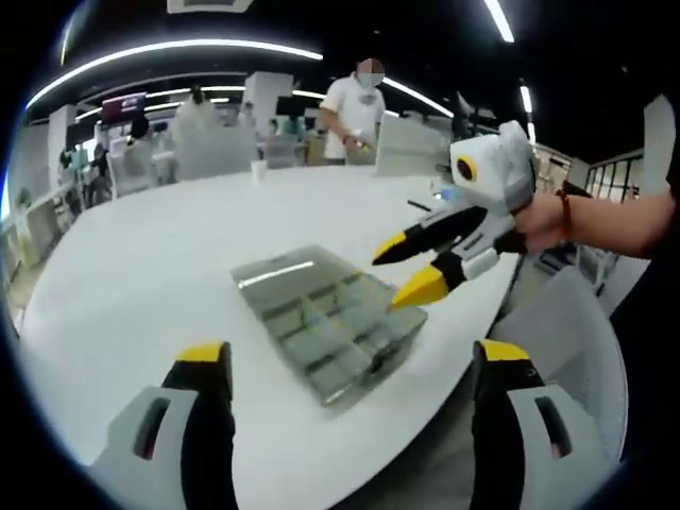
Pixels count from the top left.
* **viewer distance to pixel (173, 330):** 21.8 centimeters
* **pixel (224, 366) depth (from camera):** 7.9 centimeters
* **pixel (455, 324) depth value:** 30.5 centimeters
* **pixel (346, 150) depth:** 151.4 centimeters
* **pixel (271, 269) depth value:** 33.8 centimeters
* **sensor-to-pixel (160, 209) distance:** 53.9 centimeters
